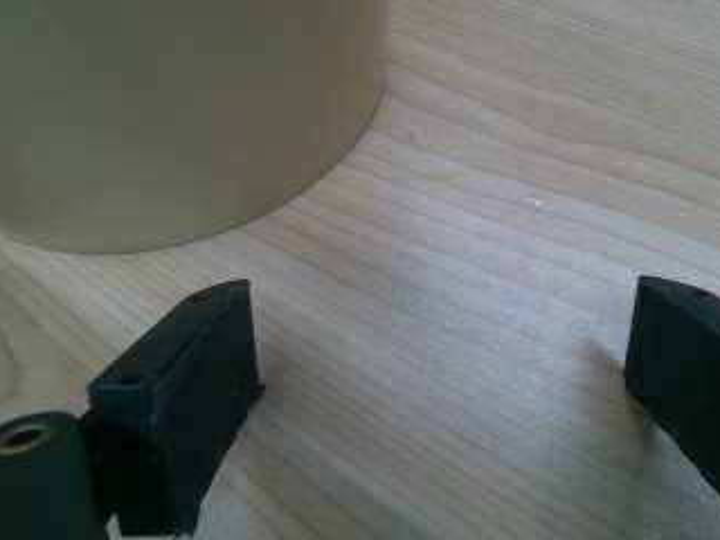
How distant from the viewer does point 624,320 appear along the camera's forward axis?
105 millimetres

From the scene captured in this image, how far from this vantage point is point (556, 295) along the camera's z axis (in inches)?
4.28

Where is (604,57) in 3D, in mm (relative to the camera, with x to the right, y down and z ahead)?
(76, -67, 147)

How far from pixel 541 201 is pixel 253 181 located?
71mm

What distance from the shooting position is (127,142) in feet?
0.299

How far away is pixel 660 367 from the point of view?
0.076 meters

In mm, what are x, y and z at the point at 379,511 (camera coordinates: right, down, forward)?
(4, 45, 90)

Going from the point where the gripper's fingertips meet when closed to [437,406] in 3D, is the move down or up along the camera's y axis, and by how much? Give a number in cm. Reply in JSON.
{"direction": "down", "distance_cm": 2.1}

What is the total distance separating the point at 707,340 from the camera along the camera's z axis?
0.065 m

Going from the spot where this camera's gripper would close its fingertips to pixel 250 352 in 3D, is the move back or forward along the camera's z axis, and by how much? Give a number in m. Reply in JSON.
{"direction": "back", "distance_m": 0.025}

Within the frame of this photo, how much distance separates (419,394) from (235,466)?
0.038m

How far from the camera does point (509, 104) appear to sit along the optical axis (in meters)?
0.139

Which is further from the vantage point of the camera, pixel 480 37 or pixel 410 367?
pixel 480 37

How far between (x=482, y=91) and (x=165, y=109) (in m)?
0.092

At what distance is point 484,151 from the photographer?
0.131 m

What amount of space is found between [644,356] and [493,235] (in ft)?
0.155

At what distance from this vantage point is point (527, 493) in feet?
0.293

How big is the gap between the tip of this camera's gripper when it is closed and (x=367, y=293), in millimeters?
16

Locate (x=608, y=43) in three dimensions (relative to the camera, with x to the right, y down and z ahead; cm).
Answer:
(8.0, -7.2, 15.0)

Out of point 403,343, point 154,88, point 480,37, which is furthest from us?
point 480,37

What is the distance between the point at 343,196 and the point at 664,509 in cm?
9.7

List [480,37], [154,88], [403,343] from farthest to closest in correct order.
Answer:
[480,37] > [403,343] > [154,88]

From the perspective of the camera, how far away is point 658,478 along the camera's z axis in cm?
8.9

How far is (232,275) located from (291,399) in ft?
0.110

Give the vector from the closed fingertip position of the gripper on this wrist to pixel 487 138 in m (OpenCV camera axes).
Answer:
(0.017, -0.043, 0.022)

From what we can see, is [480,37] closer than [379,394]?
No

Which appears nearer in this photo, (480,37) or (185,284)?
(185,284)
